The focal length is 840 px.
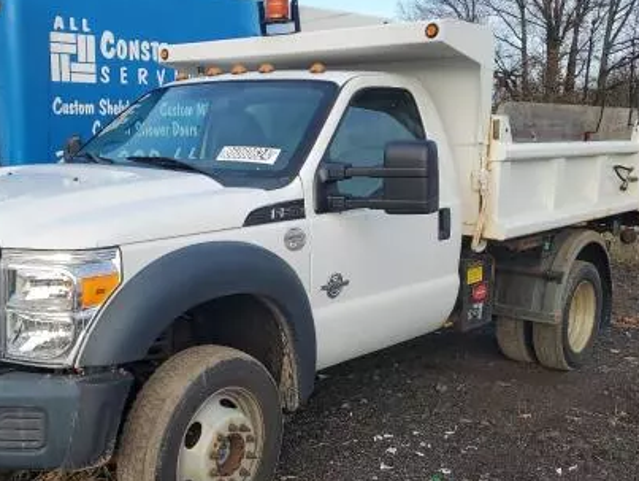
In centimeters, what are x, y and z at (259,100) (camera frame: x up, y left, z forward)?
(74, 32, 447)

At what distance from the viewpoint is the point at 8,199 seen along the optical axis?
10.8 feet

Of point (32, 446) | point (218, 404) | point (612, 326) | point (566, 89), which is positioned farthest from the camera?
point (566, 89)

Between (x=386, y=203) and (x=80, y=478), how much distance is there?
1.93 meters

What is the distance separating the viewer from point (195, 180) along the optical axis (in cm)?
383

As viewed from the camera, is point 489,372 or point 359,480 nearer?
point 359,480

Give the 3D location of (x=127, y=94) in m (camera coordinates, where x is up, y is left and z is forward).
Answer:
(1.25, 1.65, 7.17)

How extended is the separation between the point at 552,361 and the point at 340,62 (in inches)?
105

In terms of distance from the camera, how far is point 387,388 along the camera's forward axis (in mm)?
5646

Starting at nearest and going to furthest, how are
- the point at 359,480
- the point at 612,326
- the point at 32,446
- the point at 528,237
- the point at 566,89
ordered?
1. the point at 32,446
2. the point at 359,480
3. the point at 528,237
4. the point at 612,326
5. the point at 566,89

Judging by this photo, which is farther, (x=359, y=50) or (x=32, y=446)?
(x=359, y=50)

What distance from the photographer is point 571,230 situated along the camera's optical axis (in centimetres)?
634

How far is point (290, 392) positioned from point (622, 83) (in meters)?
32.7

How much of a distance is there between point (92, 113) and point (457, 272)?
3.39 metres

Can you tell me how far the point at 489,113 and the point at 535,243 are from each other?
1170mm

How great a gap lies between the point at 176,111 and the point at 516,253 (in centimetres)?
263

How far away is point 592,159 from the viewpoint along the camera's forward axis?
20.6ft

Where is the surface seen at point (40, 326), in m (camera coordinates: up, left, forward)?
(-0.31, 1.01, 2.96)

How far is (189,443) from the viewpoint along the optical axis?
346 cm

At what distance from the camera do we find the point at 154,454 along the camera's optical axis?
315cm

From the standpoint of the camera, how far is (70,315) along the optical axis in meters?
2.95

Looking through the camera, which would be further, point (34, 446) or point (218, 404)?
point (218, 404)

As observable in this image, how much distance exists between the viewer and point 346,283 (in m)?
4.24
